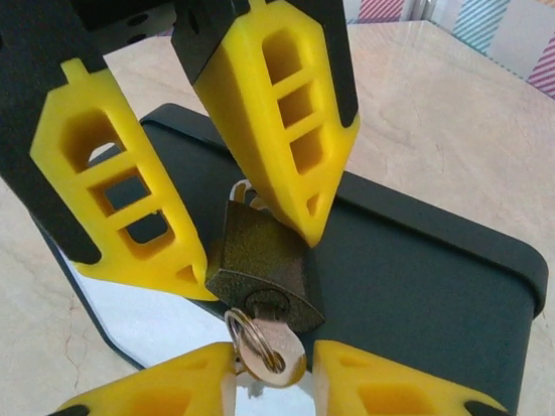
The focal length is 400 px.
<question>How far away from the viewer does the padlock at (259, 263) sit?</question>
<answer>9.4 centimeters</answer>
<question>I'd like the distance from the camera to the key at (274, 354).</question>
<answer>8.6 centimeters</answer>
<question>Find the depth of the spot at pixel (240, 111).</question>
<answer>9.3 centimeters</answer>
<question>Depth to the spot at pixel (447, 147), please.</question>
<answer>40.3 centimeters</answer>
